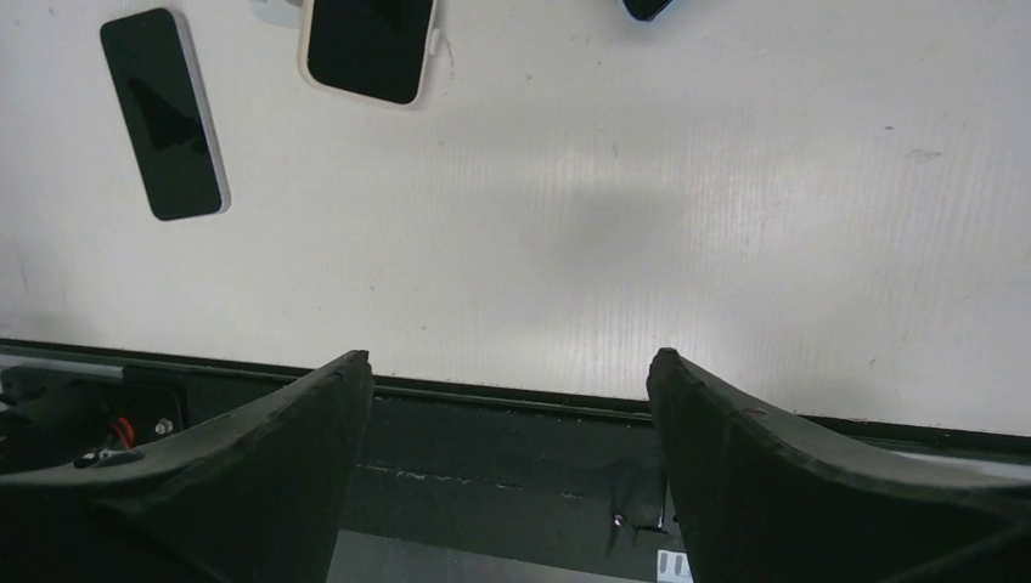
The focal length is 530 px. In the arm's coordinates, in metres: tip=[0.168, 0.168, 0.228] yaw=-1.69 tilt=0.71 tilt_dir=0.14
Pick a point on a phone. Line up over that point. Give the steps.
Phone: pixel (368, 46)
Going straight down, the gripper lands at: (585, 261)
Offset right in the image ≈ -0.122 m
Offset up in the image ≈ 0.130 m
Image right, in the arm's axes = (cos(yaw), sin(yaw)) = (cos(-1.69), sin(-1.69)) = (-0.119, -0.993)
Image up, in the arm's axes = (-sin(yaw), cos(yaw)) = (0.993, -0.119)
Move = offset right × image right + offset up × image up = -0.122 × (-0.119, -0.993) + 0.130 × (0.993, -0.119) = (0.144, 0.106) m
Target = tip + move = (0.168, 0.168) + (0.144, 0.106) = (0.312, 0.274) m
Distance to move = √(0.144² + 0.106²) = 0.179 m
Lined up before moving (within 0.02 m)? 0.179 ≥ 0.02, so no
